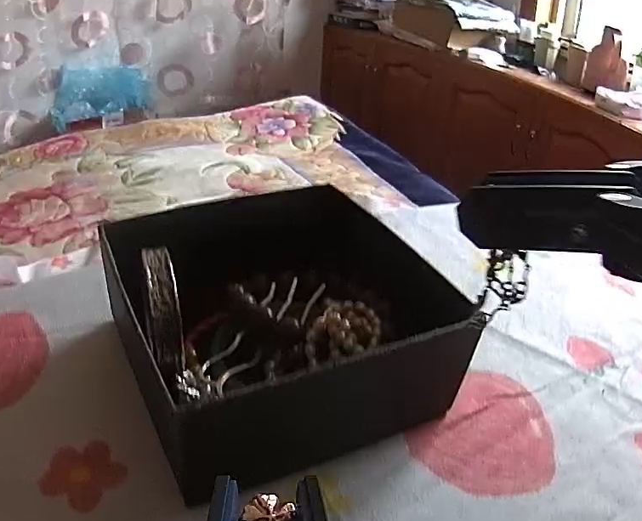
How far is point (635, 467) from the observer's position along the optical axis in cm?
21.0

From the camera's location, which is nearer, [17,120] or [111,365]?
[111,365]

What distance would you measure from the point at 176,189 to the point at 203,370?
2.923 ft

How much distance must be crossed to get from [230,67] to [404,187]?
1217 mm

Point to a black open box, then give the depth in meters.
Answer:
(338, 397), 0.177 meters

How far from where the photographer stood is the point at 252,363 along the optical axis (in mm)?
226

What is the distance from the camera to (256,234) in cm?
27.1

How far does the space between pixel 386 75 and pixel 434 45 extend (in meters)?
0.274

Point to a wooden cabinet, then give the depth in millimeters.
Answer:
(482, 116), 1587 millimeters

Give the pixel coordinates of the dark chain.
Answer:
[503, 286]

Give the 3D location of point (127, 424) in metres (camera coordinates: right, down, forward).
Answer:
(-0.082, 0.068, 0.203)

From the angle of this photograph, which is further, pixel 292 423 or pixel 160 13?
pixel 160 13

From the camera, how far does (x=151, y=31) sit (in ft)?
6.039

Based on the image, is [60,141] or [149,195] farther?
[60,141]

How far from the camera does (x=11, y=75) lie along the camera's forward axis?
161.7cm

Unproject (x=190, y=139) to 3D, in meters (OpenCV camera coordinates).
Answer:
(-0.320, -0.314, 1.278)

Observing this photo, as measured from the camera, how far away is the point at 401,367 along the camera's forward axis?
0.186 meters

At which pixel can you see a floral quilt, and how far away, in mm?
(65,201), 985 mm

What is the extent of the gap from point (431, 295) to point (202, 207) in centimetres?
11.7

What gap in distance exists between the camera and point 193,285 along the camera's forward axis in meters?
0.260

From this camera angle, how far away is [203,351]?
23.3 cm
